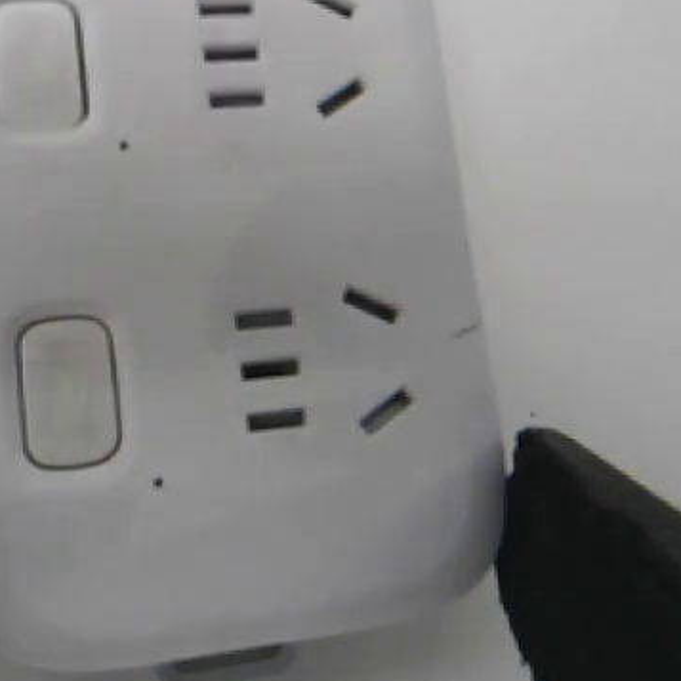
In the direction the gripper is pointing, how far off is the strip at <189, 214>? Something like 1.3 centimetres.
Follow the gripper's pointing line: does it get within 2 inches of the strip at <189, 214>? Yes.
